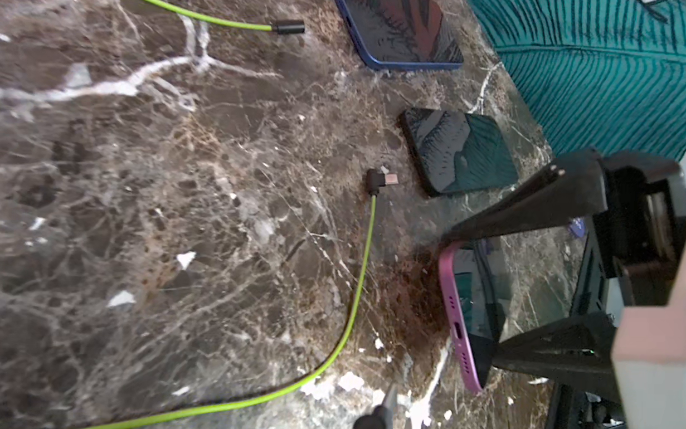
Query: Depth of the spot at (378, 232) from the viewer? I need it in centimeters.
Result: The camera is 24.3 centimeters from the spot at (378, 232).
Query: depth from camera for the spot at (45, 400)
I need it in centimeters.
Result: That's 12.5 centimeters.
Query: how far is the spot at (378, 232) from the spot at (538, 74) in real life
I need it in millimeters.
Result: Around 431 millimeters.
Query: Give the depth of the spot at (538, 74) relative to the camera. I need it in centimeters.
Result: The spot at (538, 74) sits about 53.1 centimeters away.
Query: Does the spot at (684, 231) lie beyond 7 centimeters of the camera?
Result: yes
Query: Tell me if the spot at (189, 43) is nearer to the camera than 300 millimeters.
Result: yes
